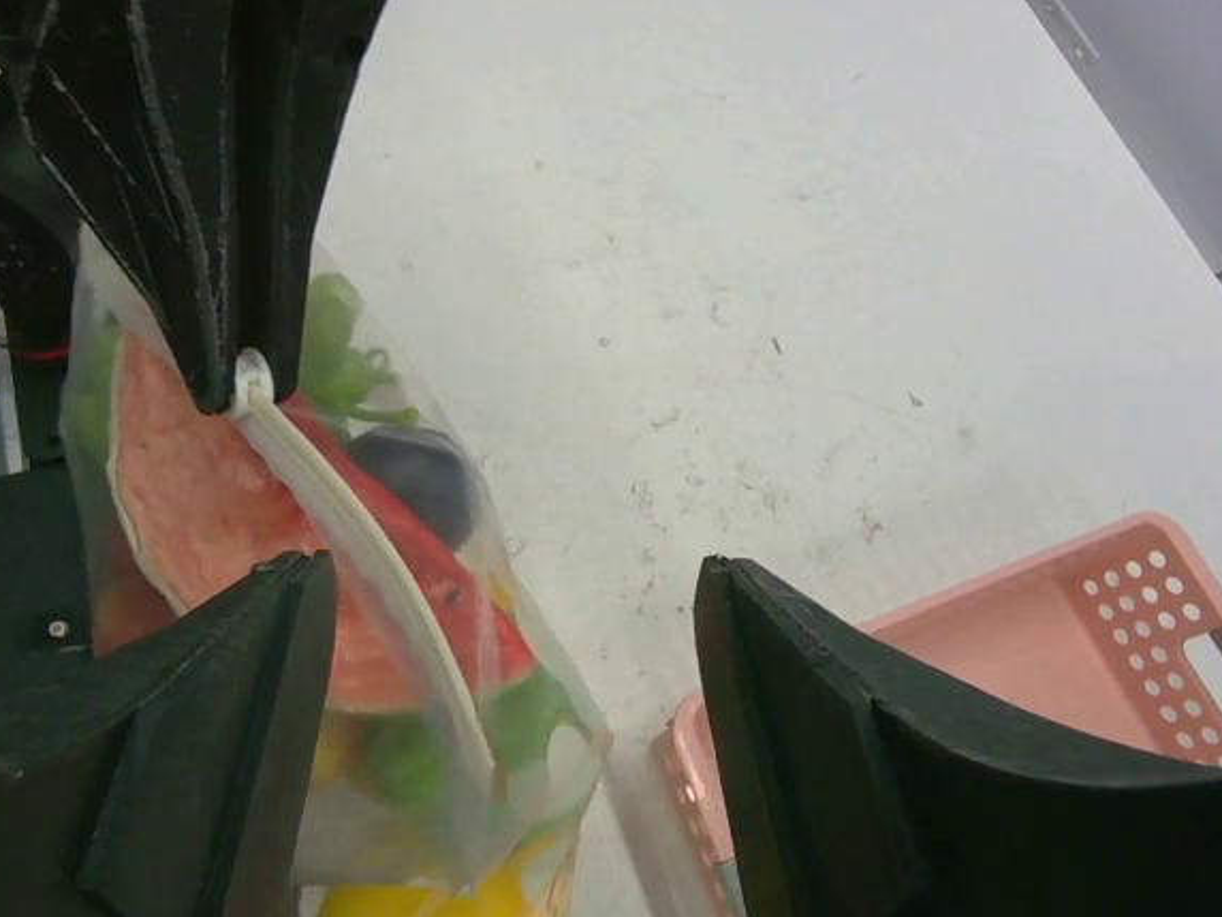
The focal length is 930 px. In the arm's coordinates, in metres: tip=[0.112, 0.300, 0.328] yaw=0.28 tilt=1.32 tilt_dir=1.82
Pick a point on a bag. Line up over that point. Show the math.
Bag: pixel (409, 727)
Going straight down, the gripper lands at: (475, 665)
Offset right in the picture ≈ -0.015 m
Offset up in the picture ≈ -0.015 m
Picture right, in the arm's axes = (cos(yaw), sin(yaw)) = (cos(0.28), sin(0.28)) = (0.961, 0.276)
Picture up, in the arm's axes = (-sin(yaw), cos(yaw)) = (-0.276, 0.961)
Move = offset right × picture right + offset up × picture up = -0.015 × (0.961, 0.276) + (-0.015) × (-0.276, 0.961) = (-0.010, -0.019) m
Target = tip + move = (0.112, 0.300) + (-0.010, -0.019) = (0.102, 0.281) m
Distance to move = √((-0.010)² + (-0.019)²) = 0.021 m
Lined up before moving (within 0.02 m)? 0.021 ≥ 0.02, so no
